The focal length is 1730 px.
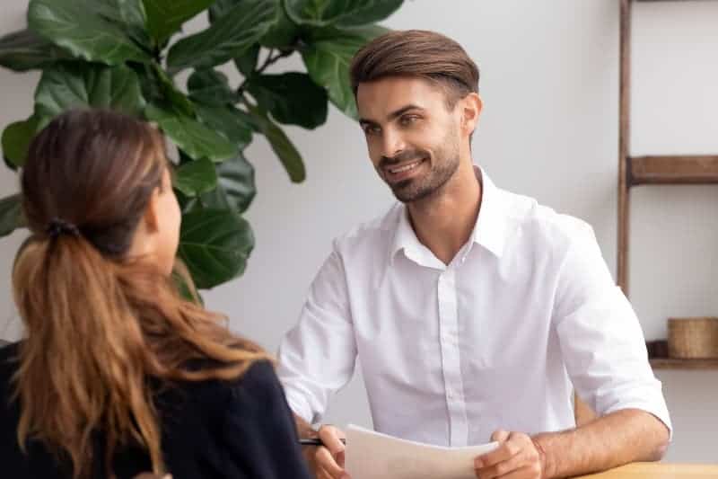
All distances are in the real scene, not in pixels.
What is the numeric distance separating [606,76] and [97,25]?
1574 mm

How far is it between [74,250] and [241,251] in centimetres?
226

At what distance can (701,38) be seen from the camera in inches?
187

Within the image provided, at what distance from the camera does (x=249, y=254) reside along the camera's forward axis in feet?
13.4

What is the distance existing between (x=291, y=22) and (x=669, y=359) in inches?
52.9

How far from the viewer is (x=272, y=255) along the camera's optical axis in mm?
5148

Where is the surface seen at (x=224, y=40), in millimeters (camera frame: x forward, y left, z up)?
(4097, 318, 470)

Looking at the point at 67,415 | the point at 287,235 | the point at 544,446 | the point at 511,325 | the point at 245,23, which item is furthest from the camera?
the point at 287,235

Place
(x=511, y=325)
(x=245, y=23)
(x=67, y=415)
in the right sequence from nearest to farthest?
1. (x=67, y=415)
2. (x=511, y=325)
3. (x=245, y=23)

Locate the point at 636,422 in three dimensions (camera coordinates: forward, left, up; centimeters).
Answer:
(277, -45, -29)

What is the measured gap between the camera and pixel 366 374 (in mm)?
3351

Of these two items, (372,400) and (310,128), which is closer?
(372,400)

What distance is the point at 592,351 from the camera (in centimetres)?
297

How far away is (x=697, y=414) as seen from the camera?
193 inches

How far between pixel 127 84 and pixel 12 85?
4.54ft

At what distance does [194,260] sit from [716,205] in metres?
1.57

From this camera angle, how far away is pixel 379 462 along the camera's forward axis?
8.26 feet

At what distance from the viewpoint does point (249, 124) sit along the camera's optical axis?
449 cm

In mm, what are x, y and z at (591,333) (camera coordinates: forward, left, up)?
(2986, -400, -163)

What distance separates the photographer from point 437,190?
3245mm

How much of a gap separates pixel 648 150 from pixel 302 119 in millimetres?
978

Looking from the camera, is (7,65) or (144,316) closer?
(144,316)
